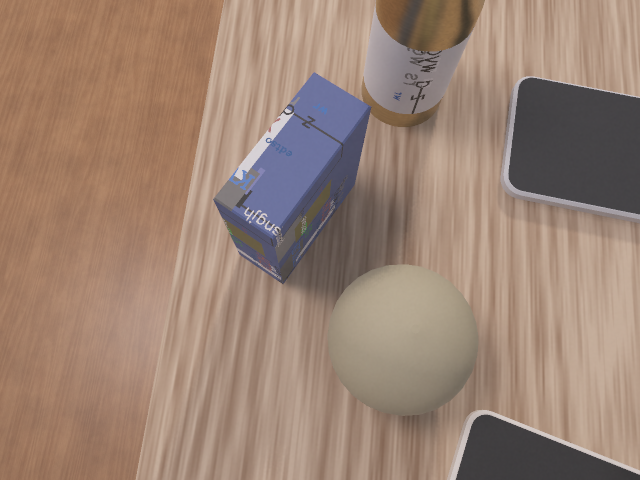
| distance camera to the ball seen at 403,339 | 0.21 meters |
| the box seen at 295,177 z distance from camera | 0.21 meters |
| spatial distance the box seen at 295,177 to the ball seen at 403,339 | 0.08 meters |
